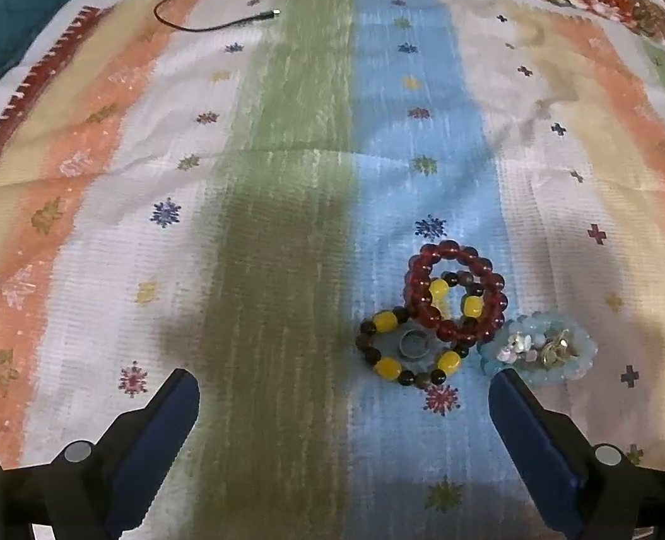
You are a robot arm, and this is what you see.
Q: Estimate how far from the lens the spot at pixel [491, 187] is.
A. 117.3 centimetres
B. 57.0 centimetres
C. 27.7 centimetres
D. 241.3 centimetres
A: C.
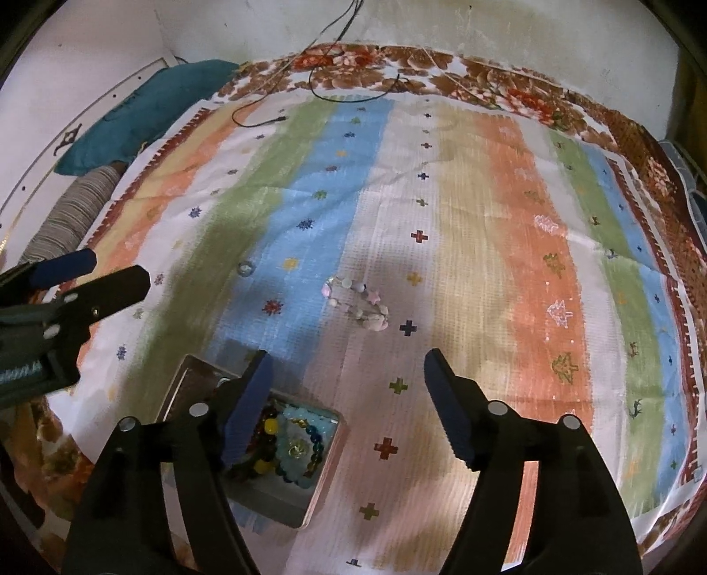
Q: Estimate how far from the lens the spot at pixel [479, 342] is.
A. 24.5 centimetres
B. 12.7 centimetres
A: A.
